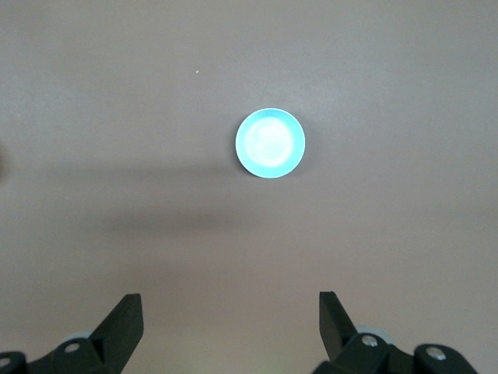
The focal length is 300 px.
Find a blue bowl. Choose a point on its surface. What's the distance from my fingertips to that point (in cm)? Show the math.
Where the fingertips would meet: at (231, 298), depth ≈ 16.4 cm
Blue bowl: at (270, 135), depth ≈ 55.0 cm
Ahead = object depth − fingertip depth = 55.0 − 16.4 = 38.6 cm
Right of the fingertips ≈ 4.6 cm
Down from the fingertips ≈ -15.5 cm
Distance = √(ahead² + right² + down²) = √(38.6² + 4.6² + (-15.5)²) = 41.8 cm
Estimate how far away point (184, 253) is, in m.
0.59
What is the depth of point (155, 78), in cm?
53.3
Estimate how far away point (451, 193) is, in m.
0.58
